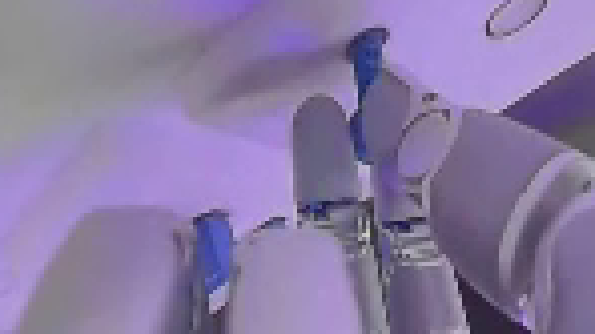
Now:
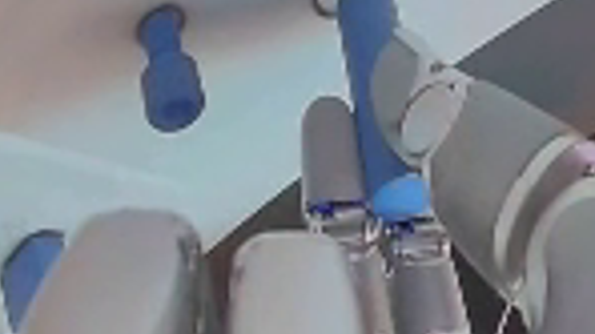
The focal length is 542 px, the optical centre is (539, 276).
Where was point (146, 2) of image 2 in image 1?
[361, 21]
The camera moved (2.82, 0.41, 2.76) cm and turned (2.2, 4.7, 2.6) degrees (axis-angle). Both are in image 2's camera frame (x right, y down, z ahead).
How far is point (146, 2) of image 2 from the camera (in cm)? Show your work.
In image 1: (361, 21)
Lens distortion: too large to triangulate
Depth by eye ≈ 9.2 cm
